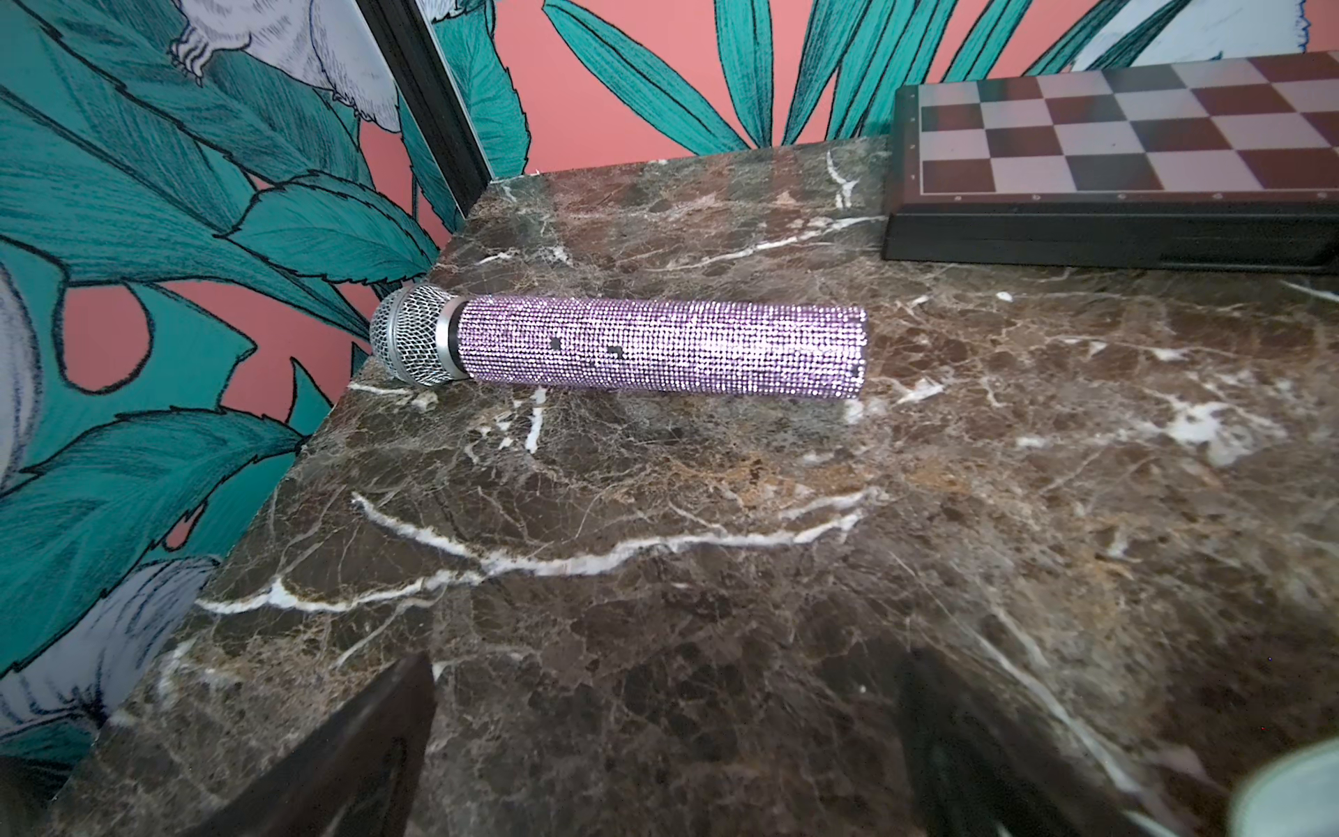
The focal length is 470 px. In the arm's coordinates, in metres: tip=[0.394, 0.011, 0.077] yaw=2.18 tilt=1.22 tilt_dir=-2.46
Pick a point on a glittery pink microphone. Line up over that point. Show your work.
Glittery pink microphone: pixel (607, 344)
Spot straight below the gripper: (697, 737)
Error right in the picture ~ -0.028 m
Error up in the picture ~ 0.133 m
Picture right, in the arm's axes = (cos(yaw), sin(yaw)) = (cos(2.18), sin(2.18)) = (-0.572, 0.820)
Picture up, in the arm's axes = (-sin(yaw), cos(yaw)) = (-0.820, -0.572)
Move = error right * picture right + error up * picture up = -0.028 * (-0.572, 0.820) + 0.133 * (-0.820, -0.572) = (-0.093, -0.099) m
Goal = tip + move = (0.394, 0.011) + (-0.093, -0.099) = (0.301, -0.088) m
Distance to move = sqrt((-0.093)**2 + (-0.099)**2) = 0.136 m
Already lined up (within 0.02 m)? 0.136 >= 0.02, so no
